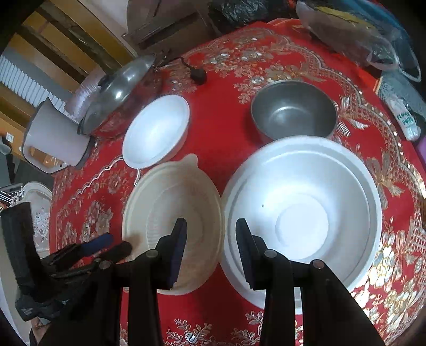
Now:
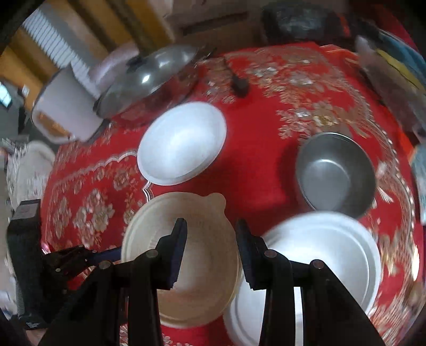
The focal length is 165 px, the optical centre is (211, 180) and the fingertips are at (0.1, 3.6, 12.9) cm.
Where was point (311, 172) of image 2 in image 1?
[272, 120]
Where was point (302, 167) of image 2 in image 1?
[259, 115]
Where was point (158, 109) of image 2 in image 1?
[133, 114]
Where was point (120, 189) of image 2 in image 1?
[115, 192]
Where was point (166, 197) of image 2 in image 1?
[151, 173]
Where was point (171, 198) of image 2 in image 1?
[155, 173]
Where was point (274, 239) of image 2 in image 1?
[245, 174]
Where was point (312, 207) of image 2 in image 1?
[275, 139]
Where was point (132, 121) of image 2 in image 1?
[113, 131]
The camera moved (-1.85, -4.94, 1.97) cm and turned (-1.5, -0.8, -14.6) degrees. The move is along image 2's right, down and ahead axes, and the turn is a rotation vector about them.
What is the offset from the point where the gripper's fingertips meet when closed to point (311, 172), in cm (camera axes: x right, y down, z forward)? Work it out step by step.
In image 1: (272, 120)
Lens distortion: too large to triangulate
Depth by eye ≈ 16.9 cm
Right of the camera ≈ 11.8 cm
Down from the camera ≈ -0.9 cm
From the fingertips = (right, down, depth) − fingertips = (11.8, -0.9, 16.9) − (0.1, 3.6, 12.9) = (11.7, -4.5, 4.0) cm
Between the fingers? no
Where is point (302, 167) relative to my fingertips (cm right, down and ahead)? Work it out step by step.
In image 1: (259, 115)
Lens distortion: too large to triangulate
Depth by eye ≈ 15.1 cm
Right of the camera ≈ 9.4 cm
Down from the camera ≈ -1.4 cm
From the fingertips = (right, down, depth) − fingertips = (9.4, -1.4, 15.1) − (0.1, 3.6, 12.9) = (9.3, -5.0, 2.2) cm
Between the fingers? no
